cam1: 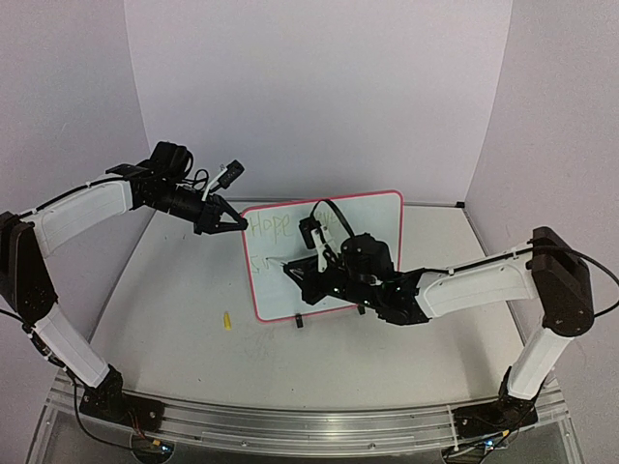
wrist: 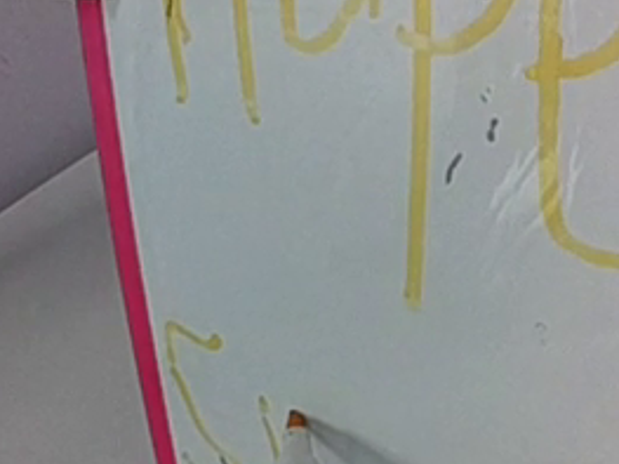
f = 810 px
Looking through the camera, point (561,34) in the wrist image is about 9 centimeters away.
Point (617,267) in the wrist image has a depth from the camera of 10 centimeters.
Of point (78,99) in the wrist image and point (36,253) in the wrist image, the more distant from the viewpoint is point (78,99) in the wrist image.
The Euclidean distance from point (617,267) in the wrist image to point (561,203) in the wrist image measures 1 centimeter.
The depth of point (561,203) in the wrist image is 10 centimeters.
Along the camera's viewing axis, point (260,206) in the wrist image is 14 centimeters out.
